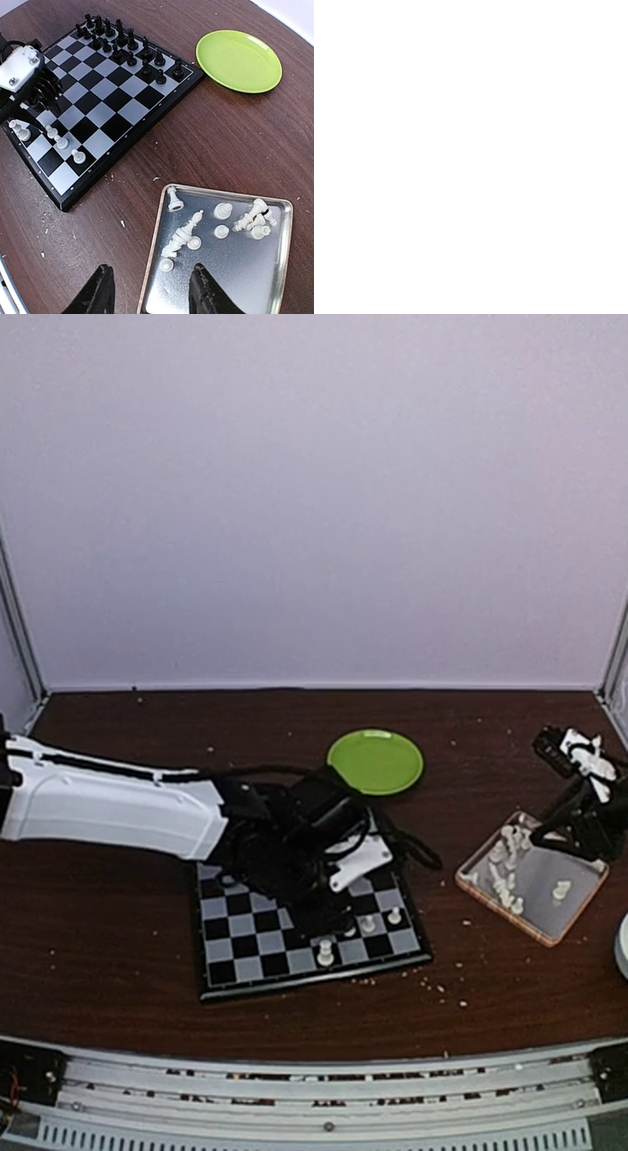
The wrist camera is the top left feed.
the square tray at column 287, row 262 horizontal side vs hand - Right.
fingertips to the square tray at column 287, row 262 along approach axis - 0.084 metres.
